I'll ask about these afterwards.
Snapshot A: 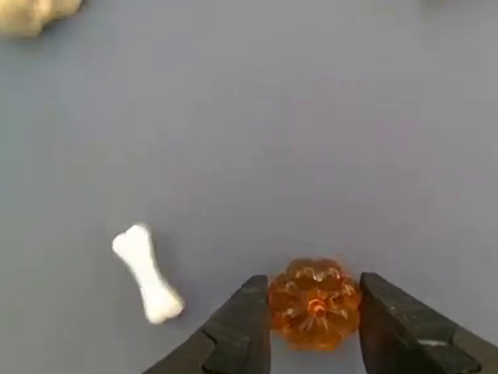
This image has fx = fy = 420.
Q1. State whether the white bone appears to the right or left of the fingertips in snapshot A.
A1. left

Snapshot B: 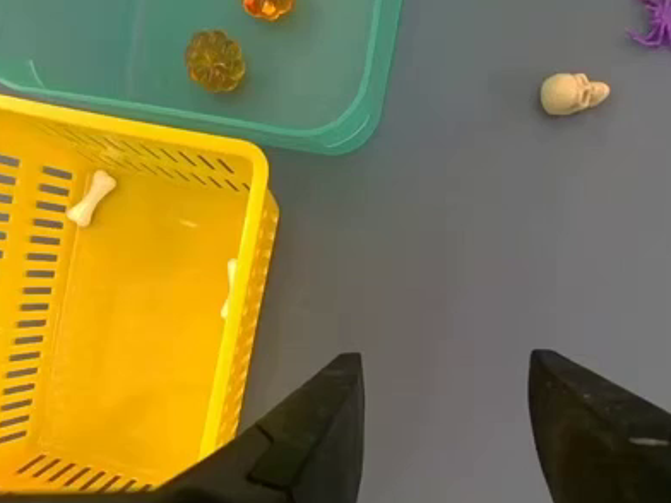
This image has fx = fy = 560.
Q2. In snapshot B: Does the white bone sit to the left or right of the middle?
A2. left

